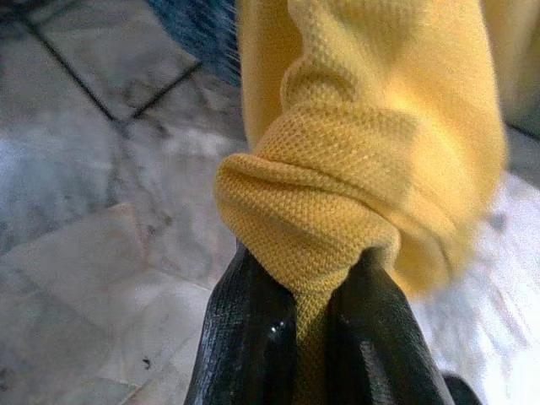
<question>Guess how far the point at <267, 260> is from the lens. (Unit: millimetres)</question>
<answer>It's roughly 64 millimetres from the lens.</answer>
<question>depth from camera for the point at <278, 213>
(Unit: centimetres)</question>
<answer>Somewhere near 6 centimetres.</answer>
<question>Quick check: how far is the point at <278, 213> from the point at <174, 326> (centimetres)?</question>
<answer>Approximately 77 centimetres.</answer>
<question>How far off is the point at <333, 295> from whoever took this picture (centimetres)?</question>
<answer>Approximately 6 centimetres.</answer>
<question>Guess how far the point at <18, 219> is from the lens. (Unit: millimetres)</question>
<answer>Somewhere near 881 millimetres.</answer>
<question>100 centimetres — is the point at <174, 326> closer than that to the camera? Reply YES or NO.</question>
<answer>YES</answer>
